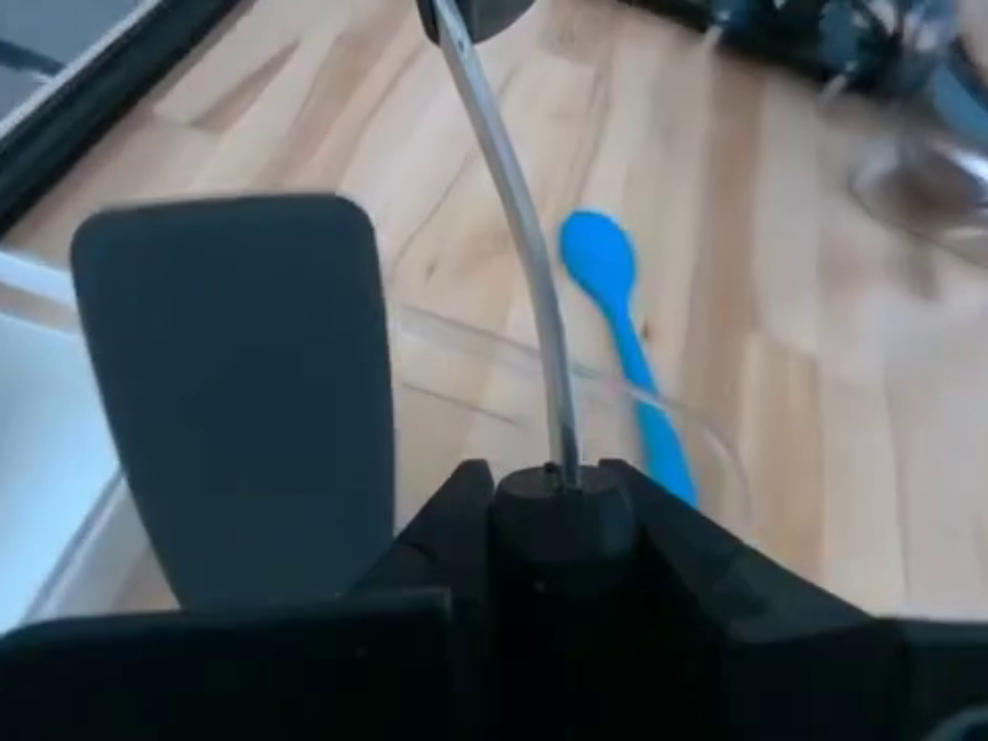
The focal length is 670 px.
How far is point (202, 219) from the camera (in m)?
0.173
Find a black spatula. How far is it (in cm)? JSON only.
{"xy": [227, 287], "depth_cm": 17.7}
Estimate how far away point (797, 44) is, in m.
0.522
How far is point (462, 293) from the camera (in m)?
0.342
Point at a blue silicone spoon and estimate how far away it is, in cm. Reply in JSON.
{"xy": [593, 239], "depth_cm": 38.1}
